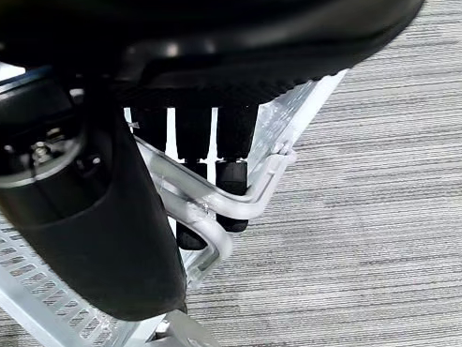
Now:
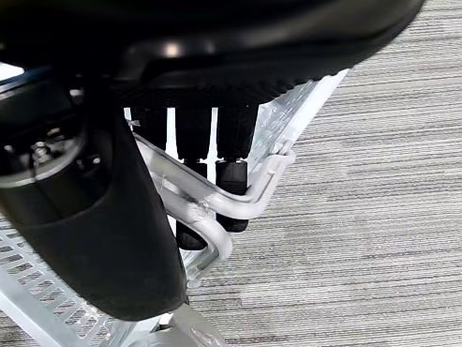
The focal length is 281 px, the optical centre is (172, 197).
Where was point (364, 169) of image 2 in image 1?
[360, 175]
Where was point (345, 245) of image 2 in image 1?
[342, 251]
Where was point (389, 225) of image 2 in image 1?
[386, 231]
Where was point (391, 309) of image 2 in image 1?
[388, 316]
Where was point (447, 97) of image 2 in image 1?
[443, 102]
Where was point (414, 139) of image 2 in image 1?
[411, 144]
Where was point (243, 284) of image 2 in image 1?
[241, 291]
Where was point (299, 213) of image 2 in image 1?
[296, 219]
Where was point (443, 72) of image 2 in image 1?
[440, 77]
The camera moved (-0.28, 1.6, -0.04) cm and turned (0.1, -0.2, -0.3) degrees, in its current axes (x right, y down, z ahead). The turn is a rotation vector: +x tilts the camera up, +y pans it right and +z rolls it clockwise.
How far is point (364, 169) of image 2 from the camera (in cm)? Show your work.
Match in image 1: (360, 175)
Lens distortion: small
With the camera's turn undone = (360, 175) rotated by (-0.1, 0.2, 0.3) degrees = (362, 176)
Shift in y = 176 - 169 = 7 px, too small to triangulate
Estimated depth ≈ 59.6 cm
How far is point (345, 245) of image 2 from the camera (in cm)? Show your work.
Match in image 1: (342, 251)
Lens distortion: small
With the camera's turn undone = (342, 251) rotated by (-0.1, 0.2, 0.3) degrees = (343, 253)
Shift in y = 253 - 245 = 8 px, too small to triangulate
Estimated depth ≈ 57.1 cm
